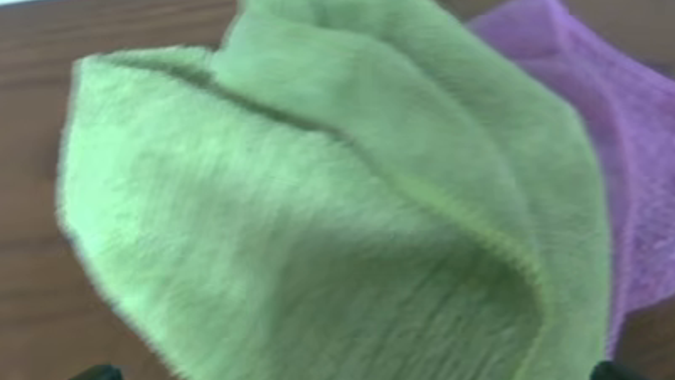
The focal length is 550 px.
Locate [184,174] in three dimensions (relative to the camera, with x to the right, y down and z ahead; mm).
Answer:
(-44, -5, 160)

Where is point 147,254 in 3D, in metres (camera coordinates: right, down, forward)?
(-0.056, 0.019, 0.161)

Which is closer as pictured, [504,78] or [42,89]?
[504,78]

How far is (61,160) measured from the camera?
0.22 m

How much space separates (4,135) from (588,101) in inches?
9.14

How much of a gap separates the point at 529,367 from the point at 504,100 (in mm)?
84

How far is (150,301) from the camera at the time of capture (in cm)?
15.8

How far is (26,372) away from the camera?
180 mm

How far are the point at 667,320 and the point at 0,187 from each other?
25.0cm

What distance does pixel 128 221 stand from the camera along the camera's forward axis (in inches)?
6.45

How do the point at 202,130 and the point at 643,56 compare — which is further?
the point at 643,56

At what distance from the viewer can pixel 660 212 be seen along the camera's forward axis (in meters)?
0.19

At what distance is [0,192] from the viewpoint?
213 mm

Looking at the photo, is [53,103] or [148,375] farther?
[53,103]

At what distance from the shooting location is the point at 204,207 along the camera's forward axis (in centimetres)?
15.7

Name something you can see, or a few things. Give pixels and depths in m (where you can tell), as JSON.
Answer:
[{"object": "flat purple cloth", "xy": [674, 175], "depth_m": 0.194}, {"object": "crumpled green terry cloth", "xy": [318, 278]}]

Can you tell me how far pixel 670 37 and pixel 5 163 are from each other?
0.941 feet

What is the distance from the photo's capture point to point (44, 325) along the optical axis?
188 millimetres
